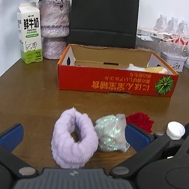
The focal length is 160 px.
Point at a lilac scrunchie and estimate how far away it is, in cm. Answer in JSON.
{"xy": [74, 142], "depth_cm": 20.1}
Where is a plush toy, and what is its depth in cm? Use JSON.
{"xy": [148, 68], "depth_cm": 40.9}
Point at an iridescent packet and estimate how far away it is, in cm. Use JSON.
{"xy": [110, 133], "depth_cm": 21.8}
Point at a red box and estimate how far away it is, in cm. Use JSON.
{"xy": [115, 81], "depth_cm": 39.4}
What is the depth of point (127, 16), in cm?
53.3
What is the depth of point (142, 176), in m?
0.053
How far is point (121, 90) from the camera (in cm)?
40.6
